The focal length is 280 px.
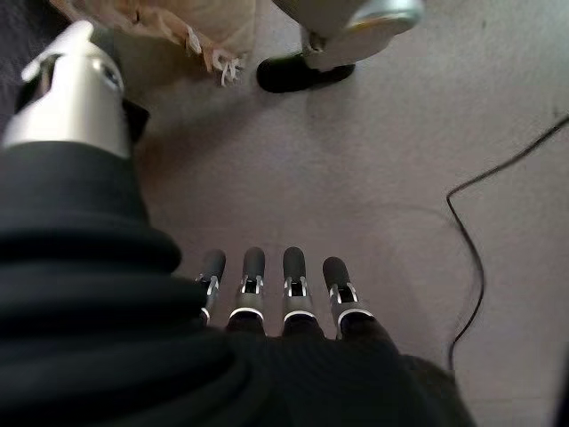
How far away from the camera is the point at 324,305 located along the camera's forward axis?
651 millimetres

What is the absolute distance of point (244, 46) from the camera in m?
0.520

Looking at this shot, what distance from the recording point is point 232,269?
0.672m

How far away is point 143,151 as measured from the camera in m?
0.629

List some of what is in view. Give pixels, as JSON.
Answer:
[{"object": "black cable", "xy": [470, 243]}]

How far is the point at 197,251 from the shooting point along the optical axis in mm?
675

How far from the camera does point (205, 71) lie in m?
0.559

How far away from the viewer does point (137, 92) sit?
1.950 feet

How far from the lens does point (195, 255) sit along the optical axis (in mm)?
680
